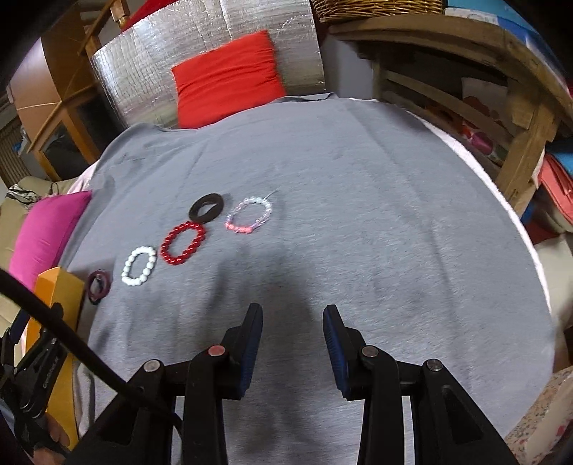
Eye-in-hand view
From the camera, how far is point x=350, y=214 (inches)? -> Depth: 9.0 inches.
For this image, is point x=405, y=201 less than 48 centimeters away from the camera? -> yes
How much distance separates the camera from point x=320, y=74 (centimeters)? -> It's 69.0 centimeters away.
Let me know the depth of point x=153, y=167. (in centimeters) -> It's roughly 43.9 centimeters from the lens.
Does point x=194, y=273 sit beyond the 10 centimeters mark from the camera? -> yes
